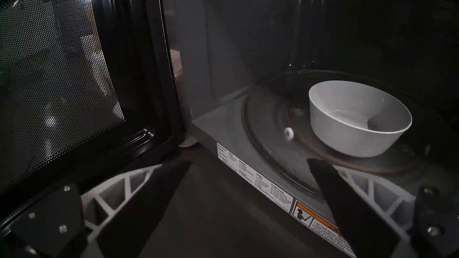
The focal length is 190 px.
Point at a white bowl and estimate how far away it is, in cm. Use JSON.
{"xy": [359, 116], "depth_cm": 26.1}
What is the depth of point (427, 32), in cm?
28.6
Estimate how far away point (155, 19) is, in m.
0.188
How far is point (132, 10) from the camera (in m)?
0.169
